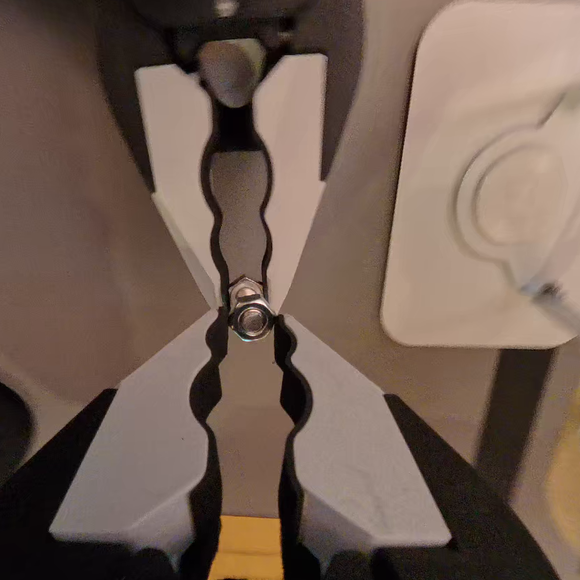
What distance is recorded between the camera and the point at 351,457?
75 millimetres

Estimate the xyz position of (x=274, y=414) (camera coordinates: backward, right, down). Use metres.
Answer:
(-0.328, -0.016, 0.112)

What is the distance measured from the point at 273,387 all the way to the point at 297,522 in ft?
0.85

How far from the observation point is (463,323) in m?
0.33

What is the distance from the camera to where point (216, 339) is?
0.390ft

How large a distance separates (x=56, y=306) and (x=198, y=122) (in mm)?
220

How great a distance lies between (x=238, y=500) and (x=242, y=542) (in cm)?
3.7

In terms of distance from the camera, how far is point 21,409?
0.30m

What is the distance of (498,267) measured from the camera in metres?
0.32

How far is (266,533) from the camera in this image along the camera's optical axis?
0.33 metres

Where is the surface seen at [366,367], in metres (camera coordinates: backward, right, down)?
(-0.329, 0.063, 0.068)

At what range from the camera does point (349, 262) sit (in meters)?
0.31

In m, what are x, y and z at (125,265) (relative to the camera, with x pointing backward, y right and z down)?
(-0.293, -0.129, -0.018)

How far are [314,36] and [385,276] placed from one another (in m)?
0.19

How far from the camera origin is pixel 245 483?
33.7 cm

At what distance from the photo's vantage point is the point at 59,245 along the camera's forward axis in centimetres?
28.5

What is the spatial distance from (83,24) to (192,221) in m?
0.20
